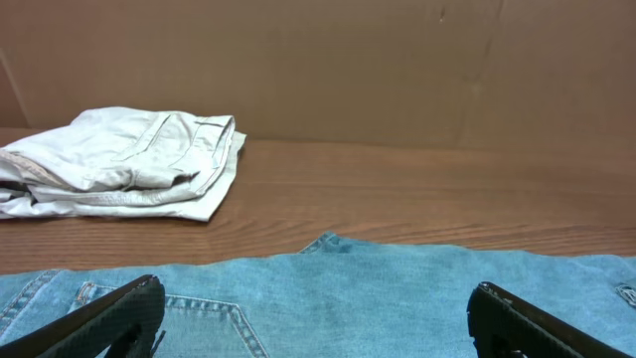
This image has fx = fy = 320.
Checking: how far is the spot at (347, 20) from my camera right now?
527mm.
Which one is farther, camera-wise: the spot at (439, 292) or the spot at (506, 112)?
The spot at (506, 112).
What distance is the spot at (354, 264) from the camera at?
344mm.
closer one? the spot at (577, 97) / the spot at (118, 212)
The spot at (118, 212).
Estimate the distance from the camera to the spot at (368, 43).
548mm.
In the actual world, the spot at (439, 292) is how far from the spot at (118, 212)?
362mm.
